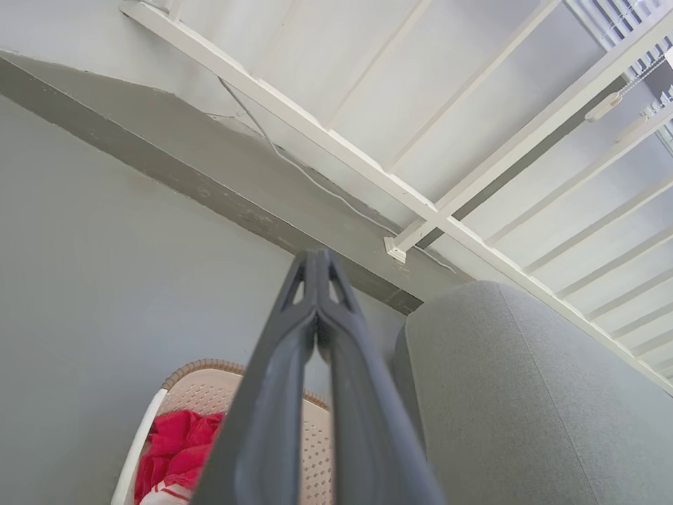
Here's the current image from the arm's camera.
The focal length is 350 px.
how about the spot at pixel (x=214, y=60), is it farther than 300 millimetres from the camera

Yes.

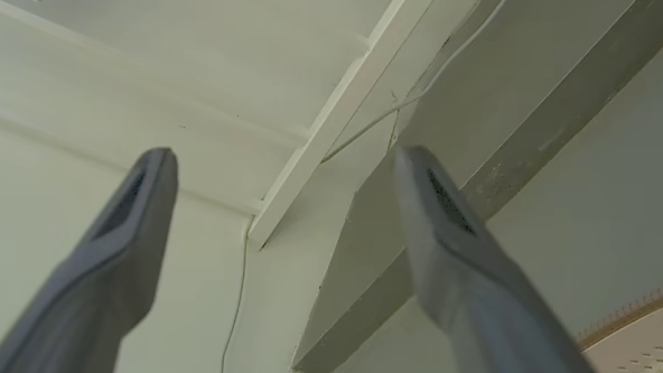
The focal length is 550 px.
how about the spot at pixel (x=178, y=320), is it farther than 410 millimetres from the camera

Yes.

